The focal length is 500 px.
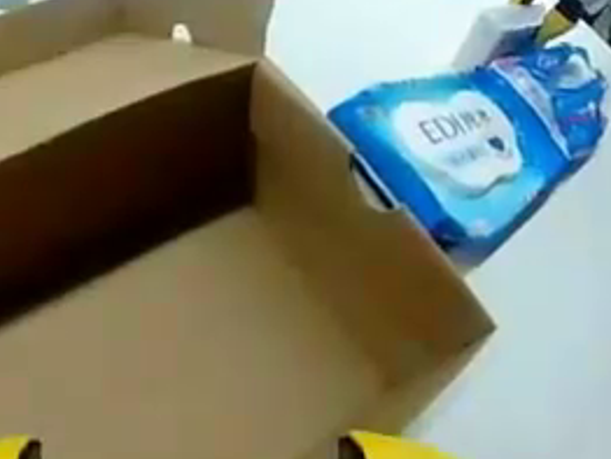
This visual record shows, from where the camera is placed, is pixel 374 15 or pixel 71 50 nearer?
pixel 71 50

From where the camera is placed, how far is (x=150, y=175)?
21.7 centimetres

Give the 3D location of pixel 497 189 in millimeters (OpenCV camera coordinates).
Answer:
(125, -25, 301)

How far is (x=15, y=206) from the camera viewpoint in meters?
0.171

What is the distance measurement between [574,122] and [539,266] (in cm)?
13.1

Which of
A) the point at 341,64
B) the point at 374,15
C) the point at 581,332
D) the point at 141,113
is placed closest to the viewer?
the point at 141,113

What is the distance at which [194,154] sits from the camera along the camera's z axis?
22.7 centimetres

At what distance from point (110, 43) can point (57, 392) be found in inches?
8.79

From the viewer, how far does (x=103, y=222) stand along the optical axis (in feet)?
0.719

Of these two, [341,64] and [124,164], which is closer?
[124,164]

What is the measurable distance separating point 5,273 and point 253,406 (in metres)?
0.131

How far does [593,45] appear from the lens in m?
0.575

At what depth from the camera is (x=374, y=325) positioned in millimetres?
232

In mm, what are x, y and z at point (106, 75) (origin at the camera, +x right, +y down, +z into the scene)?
(-96, -77, 221)

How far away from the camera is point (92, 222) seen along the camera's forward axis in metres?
0.213

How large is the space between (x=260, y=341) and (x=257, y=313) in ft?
0.048

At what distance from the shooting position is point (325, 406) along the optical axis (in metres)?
0.230

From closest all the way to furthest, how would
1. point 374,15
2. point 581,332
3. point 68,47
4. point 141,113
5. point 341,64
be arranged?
point 141,113, point 68,47, point 581,332, point 341,64, point 374,15

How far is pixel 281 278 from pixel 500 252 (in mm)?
160

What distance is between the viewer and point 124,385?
0.207 metres

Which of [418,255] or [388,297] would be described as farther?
[388,297]

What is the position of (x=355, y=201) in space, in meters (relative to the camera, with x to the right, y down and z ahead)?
(0.021, -0.012, 0.207)

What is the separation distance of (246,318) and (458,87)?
0.229 meters
